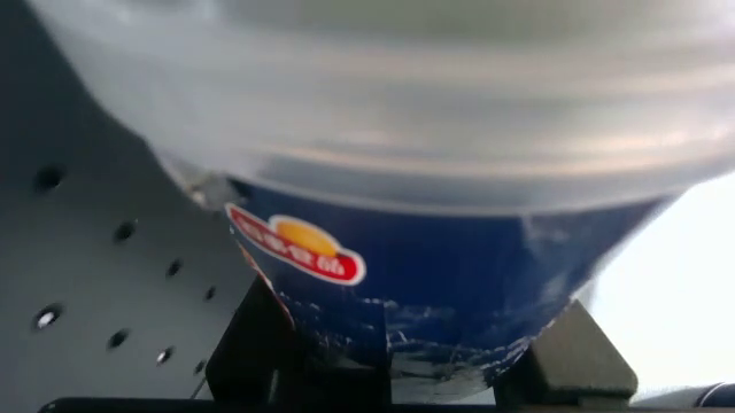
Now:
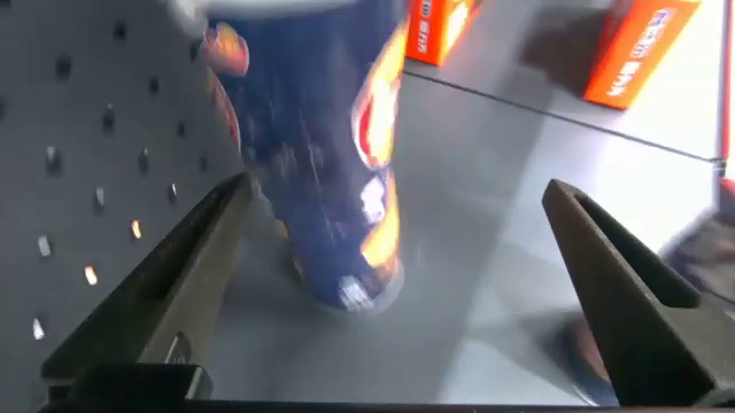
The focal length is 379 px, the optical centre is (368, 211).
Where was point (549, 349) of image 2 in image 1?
out of view
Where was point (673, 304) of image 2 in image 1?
on the gripper
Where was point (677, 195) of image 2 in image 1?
out of view
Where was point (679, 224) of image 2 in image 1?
out of view
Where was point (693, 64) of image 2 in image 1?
out of view
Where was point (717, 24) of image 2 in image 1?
out of view
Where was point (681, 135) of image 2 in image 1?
out of view
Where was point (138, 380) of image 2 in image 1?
on the gripper
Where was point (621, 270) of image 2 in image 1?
on the gripper
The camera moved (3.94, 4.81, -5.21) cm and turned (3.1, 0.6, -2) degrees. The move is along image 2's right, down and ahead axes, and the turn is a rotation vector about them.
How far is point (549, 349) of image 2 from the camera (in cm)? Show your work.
Match in image 1: out of view, so can't triangulate
Estimated depth ≈ 23.0 cm
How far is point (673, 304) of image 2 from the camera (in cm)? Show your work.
Match in image 1: it moves with the camera, so can't triangulate
Estimated depth ≈ 7.9 cm
